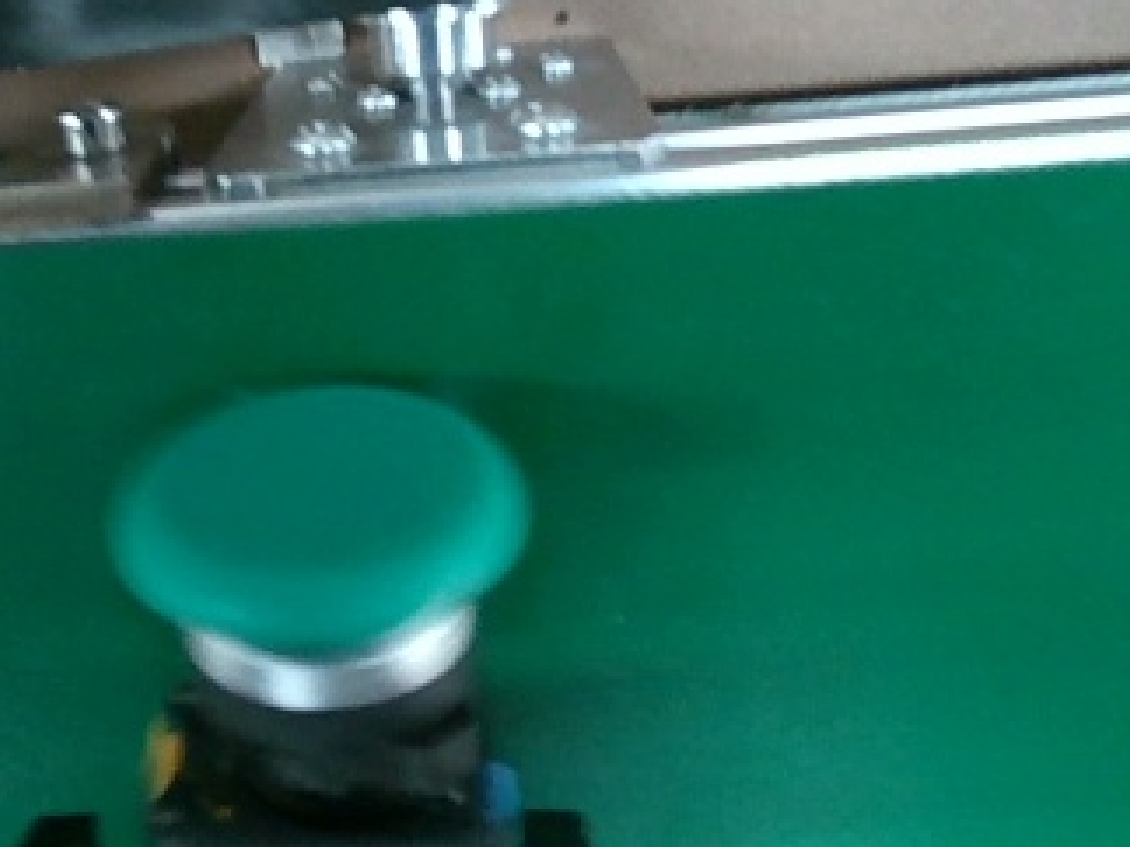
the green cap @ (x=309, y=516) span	0.043 meters
